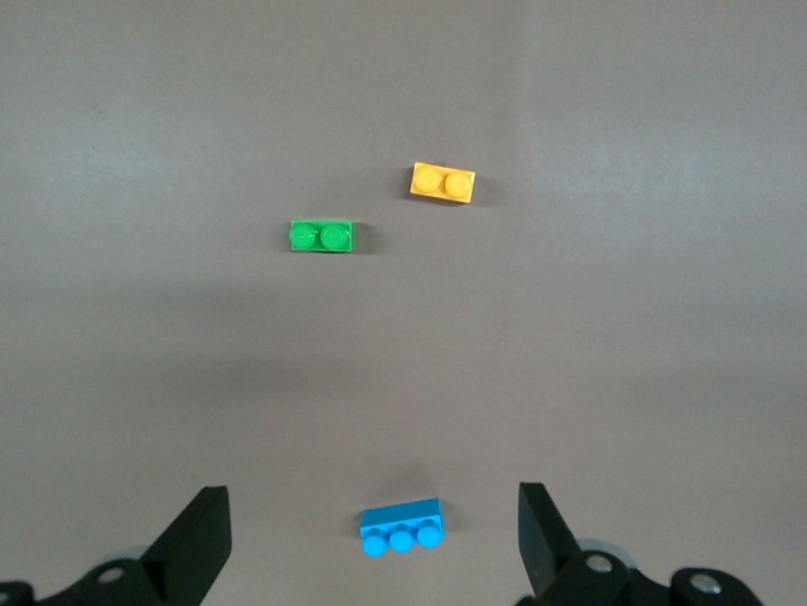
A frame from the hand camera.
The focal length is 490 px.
object width the blue brick @ (400, 527):
5.3 cm
the blue brick @ (400, 527) actual length:
9.7 cm
the green brick @ (320, 237) depth value:
49.5 cm
the blue brick @ (400, 527) range from camera:
55.6 cm
the blue brick @ (400, 527) to the yellow block @ (441, 183) straight line:
38.3 cm
